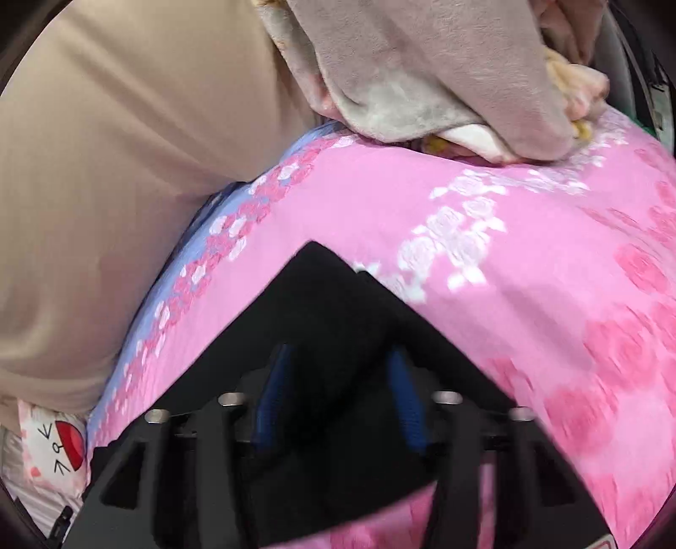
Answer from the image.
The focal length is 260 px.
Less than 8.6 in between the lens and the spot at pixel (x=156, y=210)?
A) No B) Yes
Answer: A) No
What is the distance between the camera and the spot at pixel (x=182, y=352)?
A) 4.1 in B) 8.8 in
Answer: B) 8.8 in
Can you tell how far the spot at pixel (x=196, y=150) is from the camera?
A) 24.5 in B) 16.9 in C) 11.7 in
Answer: C) 11.7 in
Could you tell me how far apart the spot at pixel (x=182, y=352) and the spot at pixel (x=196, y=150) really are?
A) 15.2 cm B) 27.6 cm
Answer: B) 27.6 cm
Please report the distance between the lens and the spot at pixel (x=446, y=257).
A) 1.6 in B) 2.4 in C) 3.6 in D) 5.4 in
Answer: D) 5.4 in
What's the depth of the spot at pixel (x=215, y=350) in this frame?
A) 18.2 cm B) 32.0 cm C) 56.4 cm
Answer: A) 18.2 cm
